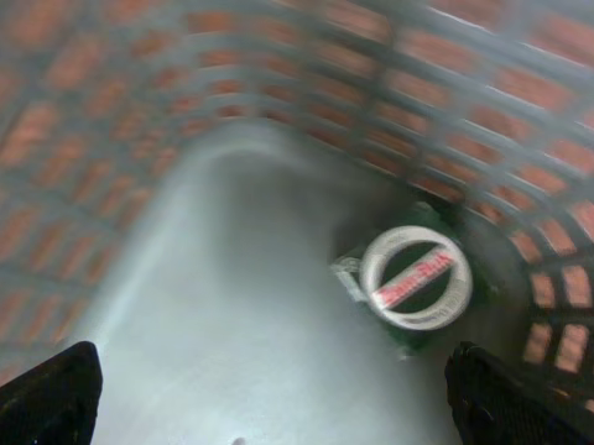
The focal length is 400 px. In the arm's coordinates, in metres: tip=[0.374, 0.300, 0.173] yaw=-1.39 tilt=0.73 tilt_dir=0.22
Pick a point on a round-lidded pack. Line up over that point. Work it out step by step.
Round-lidded pack: at (415, 275)
Going straight down, the gripper lands at: (275, 348)
Gap right in the image ≈ 0.080 m
Gap up in the image ≈ 0.041 m
Image right, in the arm's axes = (cos(yaw), sin(yaw)) = (cos(-1.39), sin(-1.39)) = (0.180, -0.984)
Image up, in the arm's axes = (-sin(yaw), cos(yaw)) = (0.984, 0.180)
Move = gap right * image right + gap up * image up = 0.080 * (0.180, -0.984) + 0.041 * (0.984, 0.180) = (0.055, -0.071) m
Target = tip + move = (0.374, 0.300) + (0.055, -0.071) = (0.429, 0.229) m
Length of the move = sqrt(0.055^2 + (-0.071)^2) = 0.090 m
Lined up before the move (within 0.02 m)? 0.090 >= 0.02, so no
